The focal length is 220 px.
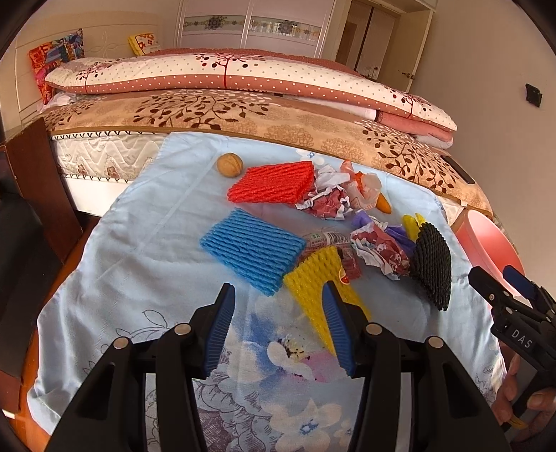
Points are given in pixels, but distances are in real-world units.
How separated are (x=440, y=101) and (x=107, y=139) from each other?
2.530m

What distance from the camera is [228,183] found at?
11.00 inches

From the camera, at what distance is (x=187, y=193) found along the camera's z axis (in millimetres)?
249

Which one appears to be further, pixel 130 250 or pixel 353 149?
pixel 353 149

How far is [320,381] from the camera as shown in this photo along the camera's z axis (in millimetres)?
133

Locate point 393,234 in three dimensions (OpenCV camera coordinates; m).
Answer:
(0.136, 0.009, 0.234)

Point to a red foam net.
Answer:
(274, 183)

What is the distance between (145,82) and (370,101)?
2.455 ft

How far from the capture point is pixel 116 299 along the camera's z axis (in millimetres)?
137

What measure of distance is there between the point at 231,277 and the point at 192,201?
111 millimetres

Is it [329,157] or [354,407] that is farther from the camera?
[329,157]

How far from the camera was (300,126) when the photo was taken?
468 millimetres

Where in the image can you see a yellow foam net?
[309, 281]

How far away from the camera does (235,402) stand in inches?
4.39

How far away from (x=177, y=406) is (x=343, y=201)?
245mm

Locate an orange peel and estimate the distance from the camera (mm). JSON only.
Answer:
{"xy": [383, 203], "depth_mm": 299}

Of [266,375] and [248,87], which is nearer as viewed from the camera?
[266,375]

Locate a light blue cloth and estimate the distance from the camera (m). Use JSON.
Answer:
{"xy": [142, 224], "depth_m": 0.201}

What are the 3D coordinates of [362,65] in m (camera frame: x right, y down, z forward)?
(1.343, -2.561, 2.619)

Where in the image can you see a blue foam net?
(252,251)

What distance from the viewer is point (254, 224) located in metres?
0.205

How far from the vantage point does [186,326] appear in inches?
2.98

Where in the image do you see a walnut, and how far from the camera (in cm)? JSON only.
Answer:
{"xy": [230, 166], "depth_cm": 27.6}
